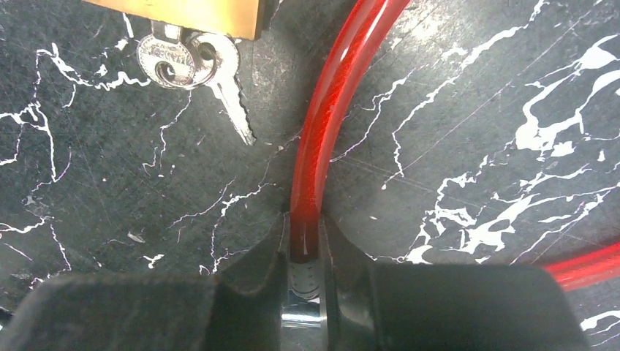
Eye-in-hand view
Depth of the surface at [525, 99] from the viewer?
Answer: 11.4 centimetres
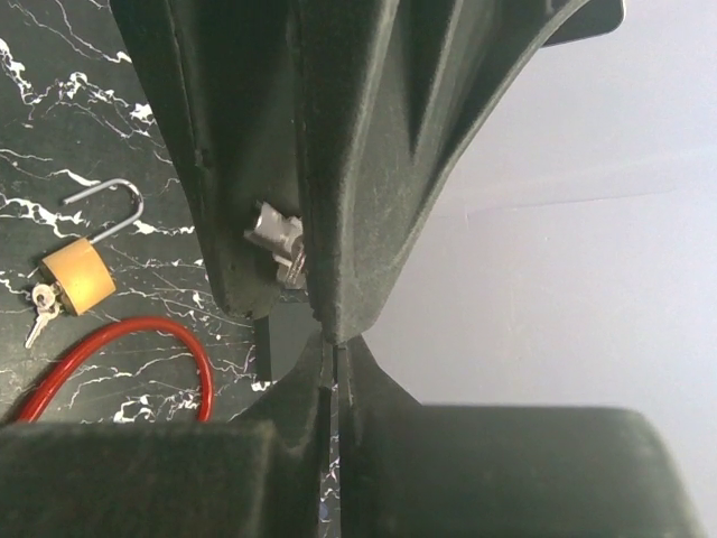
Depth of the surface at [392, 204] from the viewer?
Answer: 8.9 centimetres
